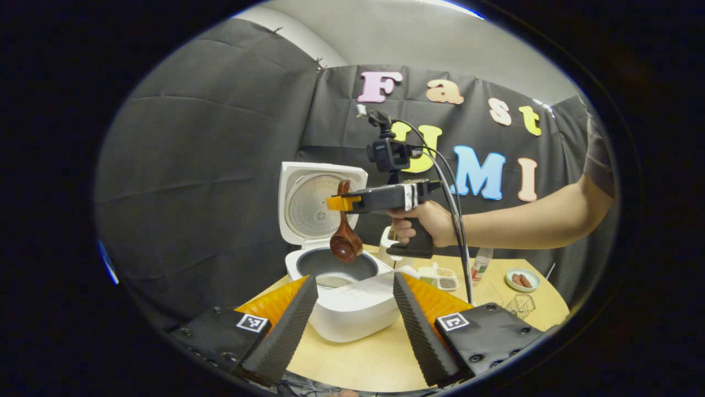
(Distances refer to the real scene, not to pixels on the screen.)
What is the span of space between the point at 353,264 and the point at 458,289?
0.437m

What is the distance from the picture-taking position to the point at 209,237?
0.614 meters

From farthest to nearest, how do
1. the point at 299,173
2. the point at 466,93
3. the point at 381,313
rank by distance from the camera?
the point at 466,93 → the point at 299,173 → the point at 381,313

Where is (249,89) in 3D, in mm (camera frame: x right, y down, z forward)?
(-558, -677, 626)

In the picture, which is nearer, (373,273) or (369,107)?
(373,273)

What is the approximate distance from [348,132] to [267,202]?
2.226 feet

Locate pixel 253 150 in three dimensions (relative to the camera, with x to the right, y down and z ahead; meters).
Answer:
(-0.528, -0.301, 0.780)

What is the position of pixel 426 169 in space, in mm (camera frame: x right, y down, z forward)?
(411, -205, 924)

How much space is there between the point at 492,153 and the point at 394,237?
2.778 feet

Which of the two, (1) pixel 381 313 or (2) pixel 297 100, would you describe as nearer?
(1) pixel 381 313

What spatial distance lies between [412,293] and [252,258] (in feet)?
3.337

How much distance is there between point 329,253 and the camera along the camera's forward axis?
0.521 meters

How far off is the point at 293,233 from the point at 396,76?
1251 mm

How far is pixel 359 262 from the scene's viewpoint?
51.4cm

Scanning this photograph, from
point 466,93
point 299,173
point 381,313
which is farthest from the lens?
point 466,93

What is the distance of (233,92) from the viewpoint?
553 millimetres

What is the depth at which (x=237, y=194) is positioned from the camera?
2.444ft

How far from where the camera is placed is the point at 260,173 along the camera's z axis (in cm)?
85.0

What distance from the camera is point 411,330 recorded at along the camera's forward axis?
78 millimetres

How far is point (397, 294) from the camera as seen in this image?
0.124 meters

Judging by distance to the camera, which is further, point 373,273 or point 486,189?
point 486,189

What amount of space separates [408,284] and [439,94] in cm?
122.7

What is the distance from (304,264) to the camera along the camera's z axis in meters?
0.433
